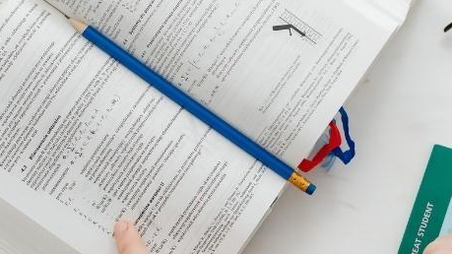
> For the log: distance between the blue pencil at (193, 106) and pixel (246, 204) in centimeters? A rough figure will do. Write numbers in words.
Seven centimetres.
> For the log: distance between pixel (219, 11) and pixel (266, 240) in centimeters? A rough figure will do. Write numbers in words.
Fifteen centimetres.
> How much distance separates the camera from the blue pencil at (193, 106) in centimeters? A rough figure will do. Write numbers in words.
Eighty-seven centimetres.
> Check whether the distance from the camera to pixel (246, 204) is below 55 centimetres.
No.
